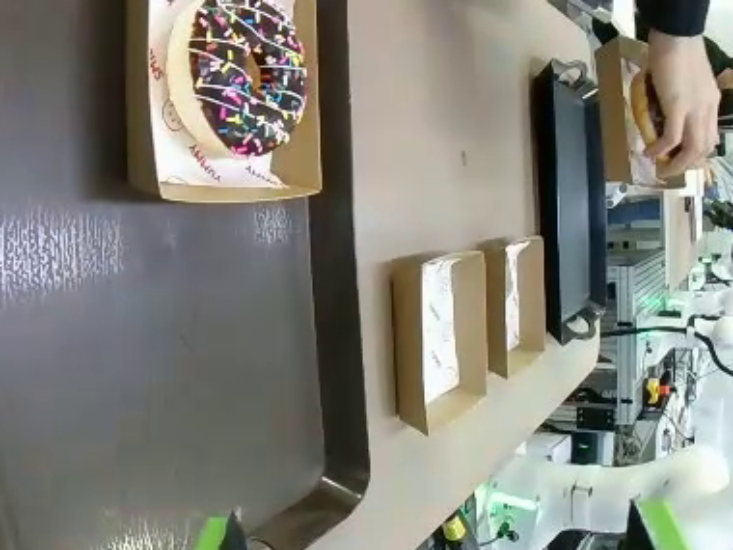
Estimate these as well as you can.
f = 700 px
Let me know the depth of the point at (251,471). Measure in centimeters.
Approximately 41.6 cm.

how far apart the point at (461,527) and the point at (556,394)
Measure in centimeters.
Approximately 23.7 cm.

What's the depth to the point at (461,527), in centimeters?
Approximately 95.2 cm.

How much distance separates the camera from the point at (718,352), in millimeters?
Approximately 2448 mm.

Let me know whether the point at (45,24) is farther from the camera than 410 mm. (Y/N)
N.

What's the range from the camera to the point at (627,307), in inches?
Approximately 92.5 in.

